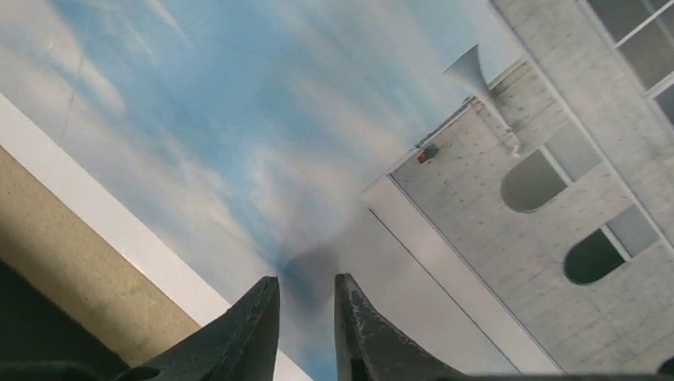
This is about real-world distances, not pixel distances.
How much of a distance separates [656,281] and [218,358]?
0.500ft

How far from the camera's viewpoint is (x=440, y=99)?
0.14 meters

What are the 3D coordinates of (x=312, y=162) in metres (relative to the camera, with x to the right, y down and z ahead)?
(-0.008, -0.009, 0.149)

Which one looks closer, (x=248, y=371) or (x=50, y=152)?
(x=248, y=371)

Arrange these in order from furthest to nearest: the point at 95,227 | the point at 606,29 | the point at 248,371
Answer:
1. the point at 95,227
2. the point at 606,29
3. the point at 248,371

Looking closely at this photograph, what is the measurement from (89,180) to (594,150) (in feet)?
0.54

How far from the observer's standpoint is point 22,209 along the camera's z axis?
0.16 metres

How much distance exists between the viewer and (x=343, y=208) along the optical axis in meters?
0.15

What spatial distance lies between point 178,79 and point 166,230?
0.05 m

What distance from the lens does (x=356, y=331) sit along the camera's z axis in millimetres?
93

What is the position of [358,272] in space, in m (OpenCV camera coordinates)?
(0.007, 0.029, 0.160)

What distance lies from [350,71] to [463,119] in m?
0.04

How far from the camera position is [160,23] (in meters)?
0.14

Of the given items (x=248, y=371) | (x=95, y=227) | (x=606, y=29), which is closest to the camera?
(x=248, y=371)

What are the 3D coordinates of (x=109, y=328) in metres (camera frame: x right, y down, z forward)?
(-0.088, 0.053, 0.172)

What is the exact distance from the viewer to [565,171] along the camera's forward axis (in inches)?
5.77

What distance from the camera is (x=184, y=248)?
0.16m

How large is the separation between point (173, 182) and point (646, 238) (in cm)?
16.0

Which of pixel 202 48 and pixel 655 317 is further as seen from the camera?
pixel 655 317

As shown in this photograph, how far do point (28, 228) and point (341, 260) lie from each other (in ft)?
0.37

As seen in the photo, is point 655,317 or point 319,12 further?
point 655,317

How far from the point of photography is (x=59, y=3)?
13.7cm

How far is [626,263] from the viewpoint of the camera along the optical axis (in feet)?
0.51
